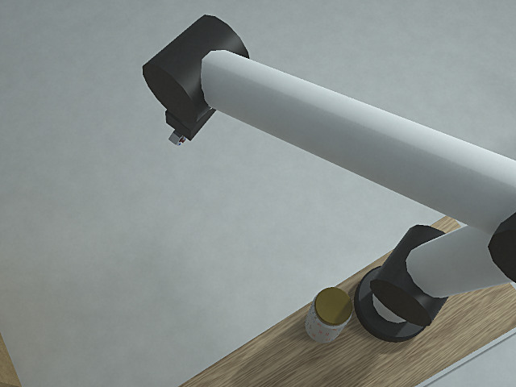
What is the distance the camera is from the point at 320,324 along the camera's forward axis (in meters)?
0.834

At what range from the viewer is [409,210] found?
1919 millimetres

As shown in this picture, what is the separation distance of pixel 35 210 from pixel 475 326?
156.8 centimetres

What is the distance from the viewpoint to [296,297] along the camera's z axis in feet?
5.810

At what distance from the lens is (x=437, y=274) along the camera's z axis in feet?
2.250

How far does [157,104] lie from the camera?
6.982ft

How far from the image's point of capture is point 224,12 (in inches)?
92.92

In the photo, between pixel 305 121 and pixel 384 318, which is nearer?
pixel 305 121

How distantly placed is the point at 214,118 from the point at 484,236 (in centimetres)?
161.8

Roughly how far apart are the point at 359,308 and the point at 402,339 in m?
0.092

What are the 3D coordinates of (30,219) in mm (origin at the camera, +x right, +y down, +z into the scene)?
(-842, 97, 1893)

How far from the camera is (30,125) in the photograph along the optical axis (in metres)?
2.078

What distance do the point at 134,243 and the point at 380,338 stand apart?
1.138 m

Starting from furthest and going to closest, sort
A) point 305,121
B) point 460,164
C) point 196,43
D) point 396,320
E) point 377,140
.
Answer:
1. point 396,320
2. point 196,43
3. point 305,121
4. point 377,140
5. point 460,164

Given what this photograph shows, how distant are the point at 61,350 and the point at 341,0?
1.898 meters

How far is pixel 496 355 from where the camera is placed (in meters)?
0.937

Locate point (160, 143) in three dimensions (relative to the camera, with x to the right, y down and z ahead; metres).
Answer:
(-0.388, -0.198, 2.043)

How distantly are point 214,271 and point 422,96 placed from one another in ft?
3.745

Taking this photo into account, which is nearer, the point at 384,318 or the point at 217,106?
the point at 217,106

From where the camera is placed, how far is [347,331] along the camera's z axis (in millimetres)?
958

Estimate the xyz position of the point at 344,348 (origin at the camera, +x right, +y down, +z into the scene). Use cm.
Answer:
(16.0, 28.6, 94.4)

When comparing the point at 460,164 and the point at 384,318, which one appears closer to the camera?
the point at 460,164

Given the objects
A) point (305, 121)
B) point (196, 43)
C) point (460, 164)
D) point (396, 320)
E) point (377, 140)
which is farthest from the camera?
point (396, 320)
